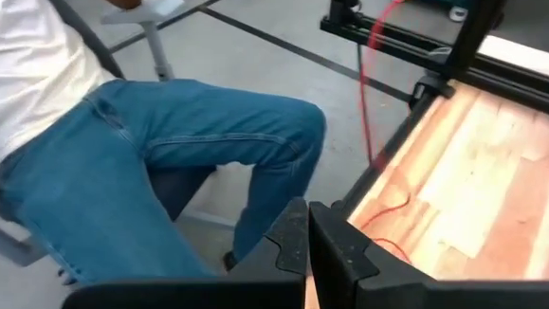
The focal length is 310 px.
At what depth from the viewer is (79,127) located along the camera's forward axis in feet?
2.069

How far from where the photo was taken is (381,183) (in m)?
0.401

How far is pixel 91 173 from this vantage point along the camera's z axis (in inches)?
22.61

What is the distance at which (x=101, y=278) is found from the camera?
1.603ft

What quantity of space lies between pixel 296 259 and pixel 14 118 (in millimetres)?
752

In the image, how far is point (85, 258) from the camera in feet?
1.640

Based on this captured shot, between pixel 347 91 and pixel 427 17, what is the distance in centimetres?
98.3

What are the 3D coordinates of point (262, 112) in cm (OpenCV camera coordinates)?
(-2.6, -8.8, 64.6)

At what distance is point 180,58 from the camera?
192.4 centimetres

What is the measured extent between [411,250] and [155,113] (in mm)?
577

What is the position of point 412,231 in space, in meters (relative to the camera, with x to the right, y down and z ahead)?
(0.163, 0.091, 0.356)

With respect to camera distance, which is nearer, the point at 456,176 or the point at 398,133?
the point at 456,176

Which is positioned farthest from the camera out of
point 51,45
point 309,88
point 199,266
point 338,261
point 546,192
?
point 309,88

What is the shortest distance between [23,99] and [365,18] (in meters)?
0.708

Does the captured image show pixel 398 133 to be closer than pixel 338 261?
No

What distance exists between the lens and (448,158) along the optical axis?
1.384ft

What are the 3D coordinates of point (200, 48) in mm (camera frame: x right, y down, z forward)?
(-472, -675, 1977)

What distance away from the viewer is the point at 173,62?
1897 mm

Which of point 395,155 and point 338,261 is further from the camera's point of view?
point 395,155

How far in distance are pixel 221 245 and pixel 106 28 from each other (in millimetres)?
1853

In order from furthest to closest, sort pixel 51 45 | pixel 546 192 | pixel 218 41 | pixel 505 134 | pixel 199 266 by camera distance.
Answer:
1. pixel 218 41
2. pixel 51 45
3. pixel 199 266
4. pixel 505 134
5. pixel 546 192

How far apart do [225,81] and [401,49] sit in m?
1.319

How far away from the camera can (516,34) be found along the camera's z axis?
189.9cm
